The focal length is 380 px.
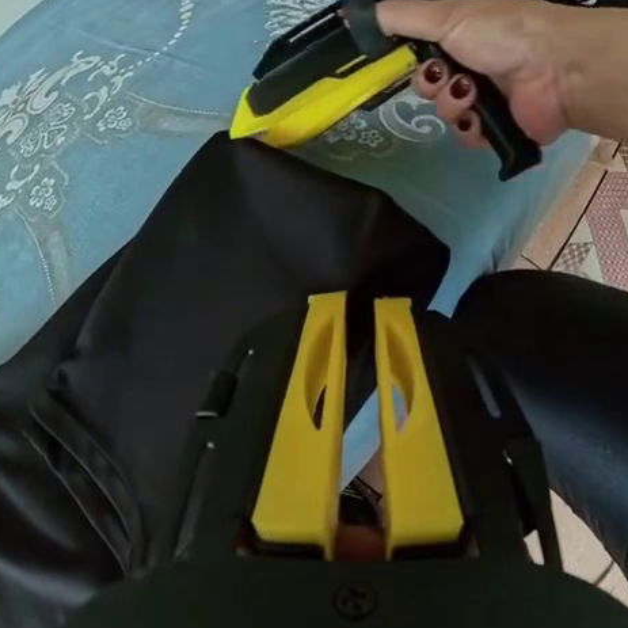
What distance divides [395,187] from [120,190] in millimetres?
404

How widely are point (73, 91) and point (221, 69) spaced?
33.5 centimetres

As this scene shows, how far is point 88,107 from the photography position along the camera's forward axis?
0.586 meters

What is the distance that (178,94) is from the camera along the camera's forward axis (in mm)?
557

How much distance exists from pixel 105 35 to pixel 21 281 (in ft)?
1.862

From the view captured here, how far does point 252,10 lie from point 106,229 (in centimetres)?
49.7

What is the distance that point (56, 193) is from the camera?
1.792 ft

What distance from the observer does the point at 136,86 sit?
580 millimetres

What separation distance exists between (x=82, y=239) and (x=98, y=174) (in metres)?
0.113

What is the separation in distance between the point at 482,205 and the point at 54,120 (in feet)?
2.559

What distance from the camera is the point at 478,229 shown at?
448 millimetres

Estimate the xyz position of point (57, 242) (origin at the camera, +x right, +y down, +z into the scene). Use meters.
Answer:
(-0.404, -0.110, 0.521)

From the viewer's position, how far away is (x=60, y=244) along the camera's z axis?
1.702ft

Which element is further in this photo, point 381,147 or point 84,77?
point 84,77

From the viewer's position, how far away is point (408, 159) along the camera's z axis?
0.476 m

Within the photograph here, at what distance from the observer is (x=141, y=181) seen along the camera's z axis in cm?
52.2

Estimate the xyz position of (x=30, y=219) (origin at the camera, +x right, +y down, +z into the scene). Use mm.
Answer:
(-489, -158, 543)

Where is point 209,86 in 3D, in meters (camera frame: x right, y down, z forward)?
(-0.179, -0.371, 0.552)

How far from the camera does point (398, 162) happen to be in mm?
476

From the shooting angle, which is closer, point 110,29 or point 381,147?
point 381,147
